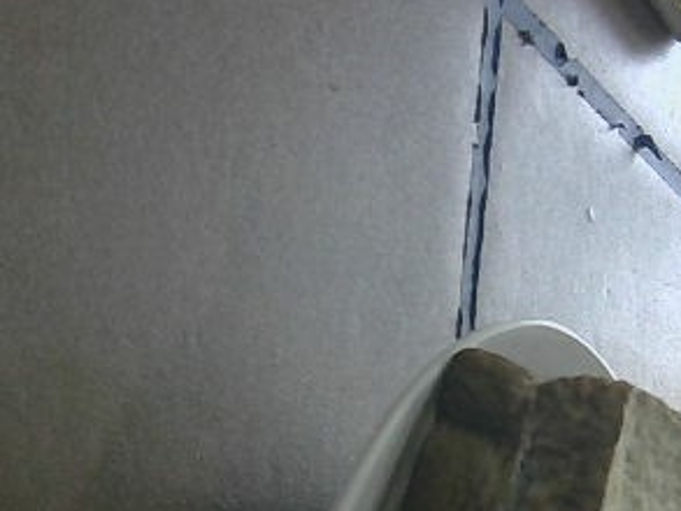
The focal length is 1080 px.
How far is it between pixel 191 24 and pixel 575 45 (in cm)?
18.2

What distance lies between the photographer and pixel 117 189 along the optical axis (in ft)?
0.587

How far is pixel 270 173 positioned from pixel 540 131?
0.432 ft

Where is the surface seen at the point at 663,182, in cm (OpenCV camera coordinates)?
(12.3, -2.8, 41.6)

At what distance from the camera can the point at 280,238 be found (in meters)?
0.215

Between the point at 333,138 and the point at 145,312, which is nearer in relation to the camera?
the point at 145,312

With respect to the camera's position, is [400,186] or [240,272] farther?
[400,186]

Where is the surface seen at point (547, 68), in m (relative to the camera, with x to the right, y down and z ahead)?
(0.062, -0.055, 0.328)

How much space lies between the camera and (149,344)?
7.21 inches

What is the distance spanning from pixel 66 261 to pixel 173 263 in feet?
0.079

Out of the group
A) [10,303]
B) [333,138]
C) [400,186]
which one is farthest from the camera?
[400,186]

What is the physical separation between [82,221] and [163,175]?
2.1 cm

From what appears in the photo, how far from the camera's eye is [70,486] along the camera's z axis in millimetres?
167

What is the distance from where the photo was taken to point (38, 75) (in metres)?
0.166

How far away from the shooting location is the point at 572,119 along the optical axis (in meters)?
0.342

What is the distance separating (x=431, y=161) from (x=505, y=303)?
54 mm

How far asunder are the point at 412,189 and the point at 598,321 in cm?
12.5

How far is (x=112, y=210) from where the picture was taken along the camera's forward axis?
0.583ft

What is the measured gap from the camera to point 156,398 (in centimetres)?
18.3

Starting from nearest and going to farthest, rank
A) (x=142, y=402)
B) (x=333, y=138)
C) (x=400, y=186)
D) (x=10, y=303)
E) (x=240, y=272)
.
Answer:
(x=10, y=303)
(x=142, y=402)
(x=240, y=272)
(x=333, y=138)
(x=400, y=186)

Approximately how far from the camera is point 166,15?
0.626 feet

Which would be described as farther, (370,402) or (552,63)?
(552,63)

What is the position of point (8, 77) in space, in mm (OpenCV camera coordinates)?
(-49, -26, 162)
